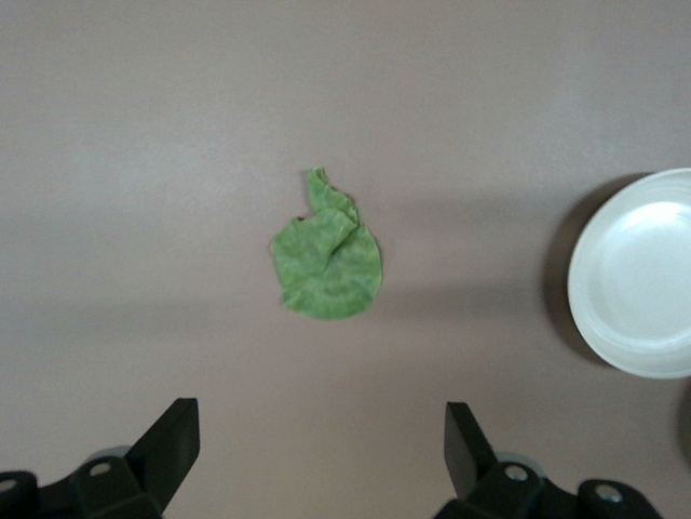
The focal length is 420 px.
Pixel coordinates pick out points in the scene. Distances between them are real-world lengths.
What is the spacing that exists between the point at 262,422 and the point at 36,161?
335 millimetres

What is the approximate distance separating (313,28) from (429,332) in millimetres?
304

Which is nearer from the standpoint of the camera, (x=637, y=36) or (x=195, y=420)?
(x=195, y=420)

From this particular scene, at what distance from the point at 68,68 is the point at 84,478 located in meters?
0.40

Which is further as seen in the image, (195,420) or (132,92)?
(132,92)

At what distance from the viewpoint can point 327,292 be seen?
0.41 metres

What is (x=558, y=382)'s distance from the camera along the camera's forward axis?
1.408 feet

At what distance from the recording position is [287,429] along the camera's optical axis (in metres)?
0.44

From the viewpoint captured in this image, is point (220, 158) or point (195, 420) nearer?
point (195, 420)

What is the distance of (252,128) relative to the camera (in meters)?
0.39

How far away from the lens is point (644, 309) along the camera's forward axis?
0.41 meters

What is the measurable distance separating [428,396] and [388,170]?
232mm

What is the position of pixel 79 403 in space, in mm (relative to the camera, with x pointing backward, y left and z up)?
(-434, 282, -146)

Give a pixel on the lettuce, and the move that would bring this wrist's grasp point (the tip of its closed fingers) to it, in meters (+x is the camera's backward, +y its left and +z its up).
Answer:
(330,265), offset (-0.239, 0.007, 0.061)

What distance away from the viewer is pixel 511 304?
0.41 metres

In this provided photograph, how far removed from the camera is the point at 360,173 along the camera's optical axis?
393 millimetres

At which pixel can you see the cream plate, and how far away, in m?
(636, 277), 0.402 m

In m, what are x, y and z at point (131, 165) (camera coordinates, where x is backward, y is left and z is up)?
(-0.391, 0.205, 0.092)

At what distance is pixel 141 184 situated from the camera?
1.295 ft
